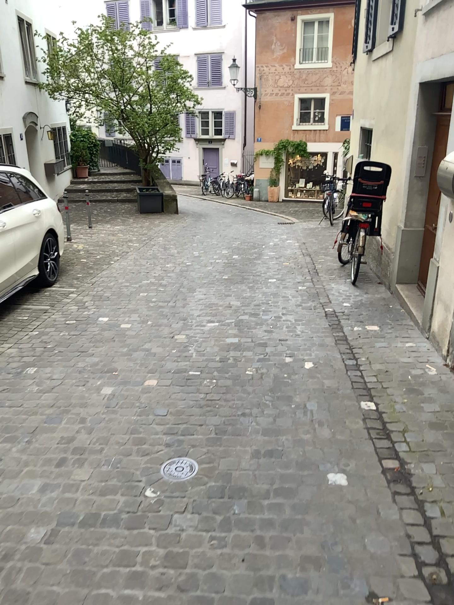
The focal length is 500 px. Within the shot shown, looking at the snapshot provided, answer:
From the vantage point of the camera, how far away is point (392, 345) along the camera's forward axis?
3971mm

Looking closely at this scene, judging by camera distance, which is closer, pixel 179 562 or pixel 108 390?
pixel 179 562

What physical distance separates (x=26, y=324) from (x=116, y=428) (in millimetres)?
2247

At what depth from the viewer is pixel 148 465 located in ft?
8.31

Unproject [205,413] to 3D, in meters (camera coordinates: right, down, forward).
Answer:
(-0.12, 0.71, 3.03)

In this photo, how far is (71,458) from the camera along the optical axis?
2600mm

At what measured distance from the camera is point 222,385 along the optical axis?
338 centimetres

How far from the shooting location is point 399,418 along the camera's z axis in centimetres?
292

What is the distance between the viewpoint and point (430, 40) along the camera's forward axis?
4301mm

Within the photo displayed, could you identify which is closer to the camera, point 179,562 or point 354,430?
point 179,562

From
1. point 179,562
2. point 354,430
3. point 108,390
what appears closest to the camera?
point 179,562

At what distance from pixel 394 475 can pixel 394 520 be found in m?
0.33

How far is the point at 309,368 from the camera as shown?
3.60 m

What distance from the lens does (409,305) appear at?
480cm

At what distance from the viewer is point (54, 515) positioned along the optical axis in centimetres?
219

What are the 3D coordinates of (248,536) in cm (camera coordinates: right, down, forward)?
(9, 98, 204)

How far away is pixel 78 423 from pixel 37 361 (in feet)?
3.66

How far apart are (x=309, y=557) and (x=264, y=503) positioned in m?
0.36

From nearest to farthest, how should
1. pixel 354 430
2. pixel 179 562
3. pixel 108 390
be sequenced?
pixel 179 562
pixel 354 430
pixel 108 390

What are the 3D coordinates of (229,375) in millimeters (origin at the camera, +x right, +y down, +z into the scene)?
(23, 561, 3523)

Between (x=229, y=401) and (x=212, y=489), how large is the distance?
0.86 metres

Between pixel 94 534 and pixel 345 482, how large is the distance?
3.75 feet
